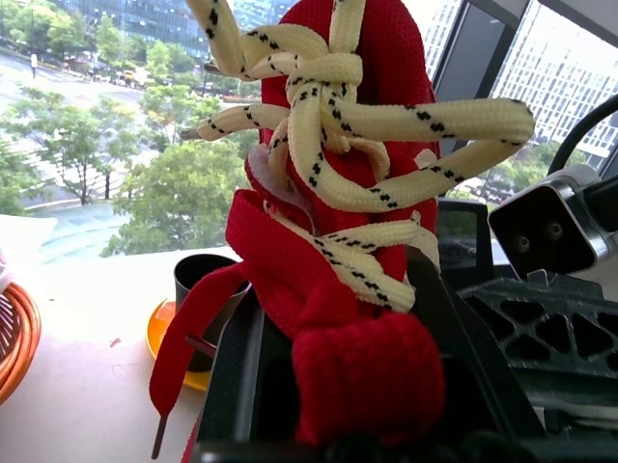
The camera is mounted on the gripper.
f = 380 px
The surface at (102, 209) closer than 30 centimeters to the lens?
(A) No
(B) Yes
A
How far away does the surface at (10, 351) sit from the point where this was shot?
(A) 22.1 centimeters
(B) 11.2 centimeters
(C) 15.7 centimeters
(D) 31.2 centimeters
D
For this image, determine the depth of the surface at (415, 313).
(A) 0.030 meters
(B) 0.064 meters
B
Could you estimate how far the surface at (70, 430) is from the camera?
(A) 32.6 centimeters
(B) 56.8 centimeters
A
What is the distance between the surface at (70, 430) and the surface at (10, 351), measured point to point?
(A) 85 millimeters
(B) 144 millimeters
A
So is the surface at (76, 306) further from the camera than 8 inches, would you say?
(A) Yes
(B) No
A
